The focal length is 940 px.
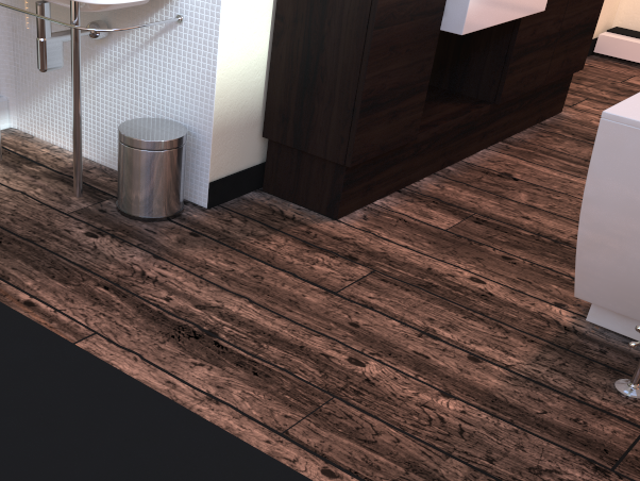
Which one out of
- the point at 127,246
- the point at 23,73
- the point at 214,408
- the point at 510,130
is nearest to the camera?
the point at 214,408

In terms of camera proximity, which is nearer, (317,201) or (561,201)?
(317,201)

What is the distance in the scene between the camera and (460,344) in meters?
2.54

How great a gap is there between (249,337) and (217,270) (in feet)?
1.21

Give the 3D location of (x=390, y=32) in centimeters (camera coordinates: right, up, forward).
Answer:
(21, 62, 291)

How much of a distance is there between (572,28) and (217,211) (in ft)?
6.17

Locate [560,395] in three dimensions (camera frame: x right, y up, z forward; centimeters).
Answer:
(60, -39, 238)

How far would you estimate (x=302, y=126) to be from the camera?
10.2 feet

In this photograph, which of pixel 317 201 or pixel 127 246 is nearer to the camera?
pixel 127 246

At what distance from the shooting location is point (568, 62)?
167 inches

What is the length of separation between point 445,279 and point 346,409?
0.77 metres

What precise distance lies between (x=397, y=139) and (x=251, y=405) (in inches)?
52.7

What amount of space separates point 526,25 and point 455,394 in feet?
6.18

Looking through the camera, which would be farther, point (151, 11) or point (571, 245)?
point (571, 245)

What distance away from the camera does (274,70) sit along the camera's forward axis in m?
3.09

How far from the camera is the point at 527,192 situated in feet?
11.7

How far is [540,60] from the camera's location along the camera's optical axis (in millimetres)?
3978

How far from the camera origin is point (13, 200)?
303 cm

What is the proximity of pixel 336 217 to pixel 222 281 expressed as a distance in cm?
60

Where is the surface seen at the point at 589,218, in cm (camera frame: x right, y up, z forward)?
(67, 5, 244)

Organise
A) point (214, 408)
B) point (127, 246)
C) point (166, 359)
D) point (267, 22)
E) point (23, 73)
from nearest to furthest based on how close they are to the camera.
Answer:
point (214, 408) < point (166, 359) < point (127, 246) < point (267, 22) < point (23, 73)

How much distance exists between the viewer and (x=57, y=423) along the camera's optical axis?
820 millimetres

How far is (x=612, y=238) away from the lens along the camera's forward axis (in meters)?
2.44
